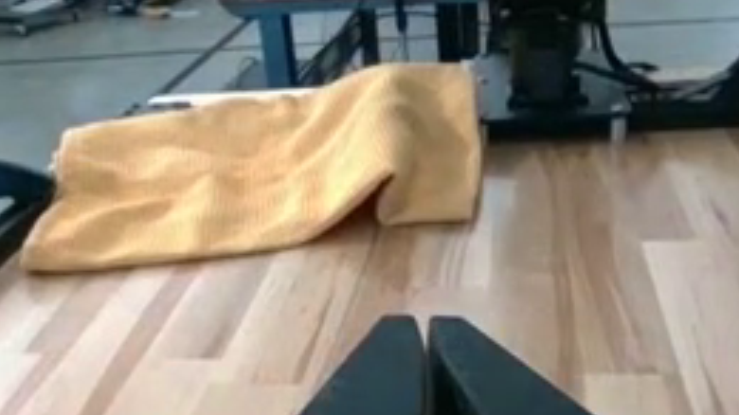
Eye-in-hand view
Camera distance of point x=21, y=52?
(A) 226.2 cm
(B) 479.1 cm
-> (B) 479.1 cm
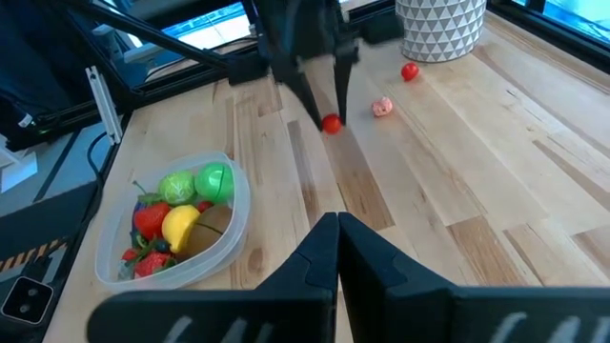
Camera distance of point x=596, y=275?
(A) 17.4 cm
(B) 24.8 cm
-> (B) 24.8 cm
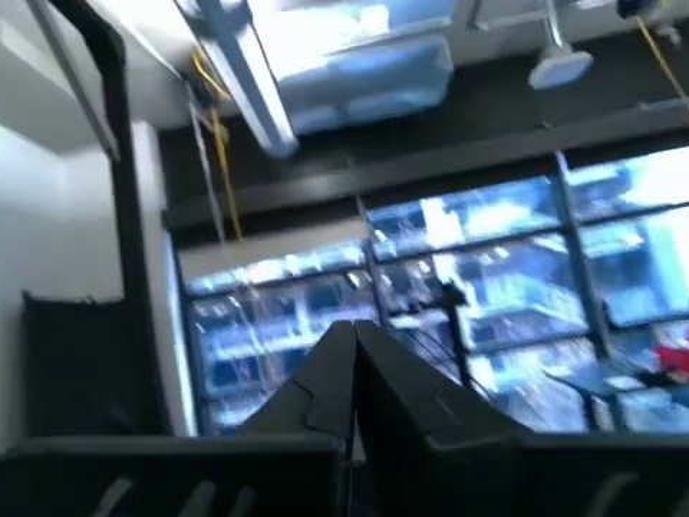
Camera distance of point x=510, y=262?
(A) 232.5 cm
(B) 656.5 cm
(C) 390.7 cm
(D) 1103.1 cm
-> (C) 390.7 cm
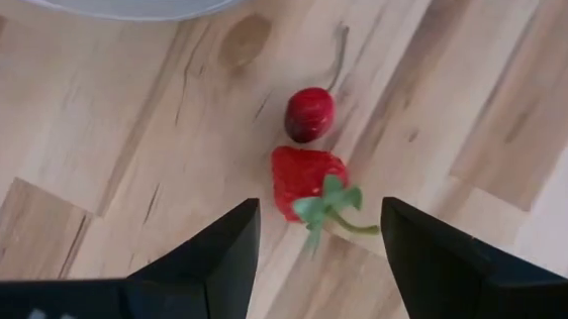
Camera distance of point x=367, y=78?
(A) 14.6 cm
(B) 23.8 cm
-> (A) 14.6 cm
